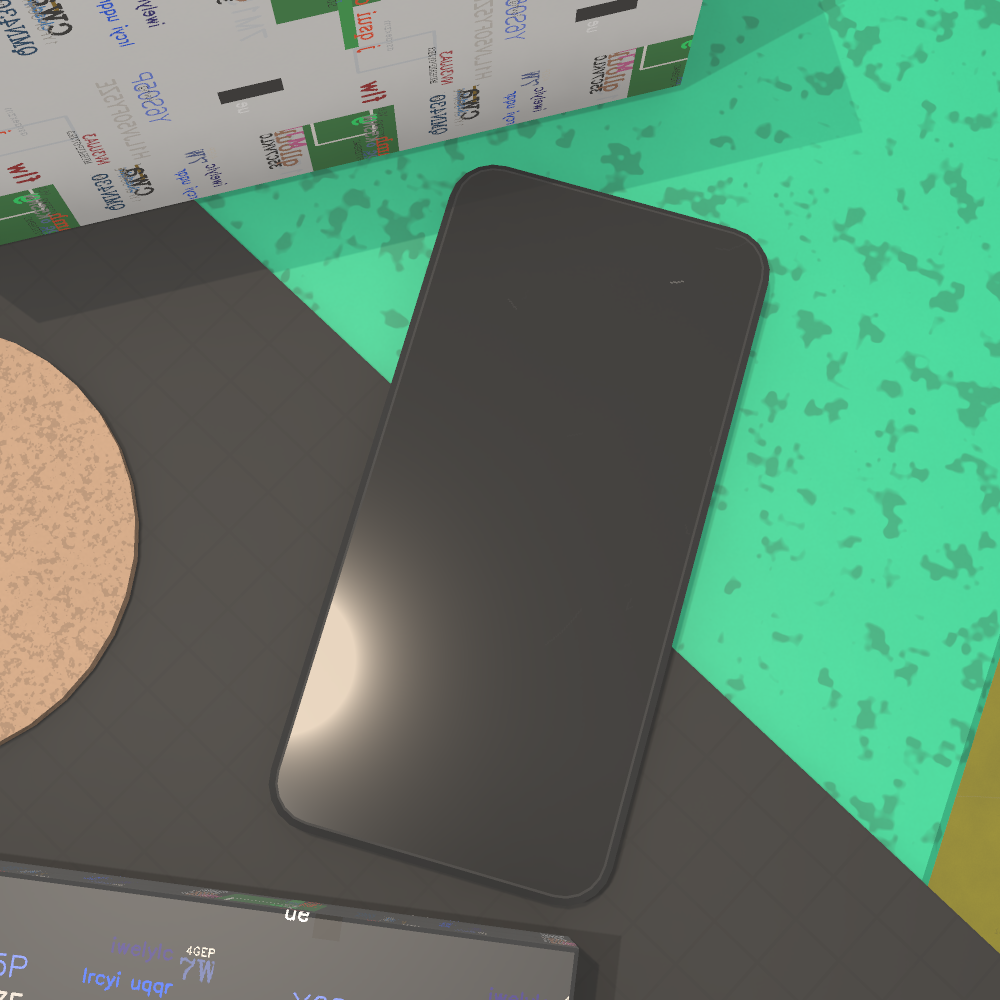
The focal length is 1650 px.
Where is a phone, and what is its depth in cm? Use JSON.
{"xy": [523, 537], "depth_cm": 34.4}
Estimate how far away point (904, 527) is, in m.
0.356
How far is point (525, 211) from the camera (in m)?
0.358
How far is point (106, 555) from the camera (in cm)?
34.6
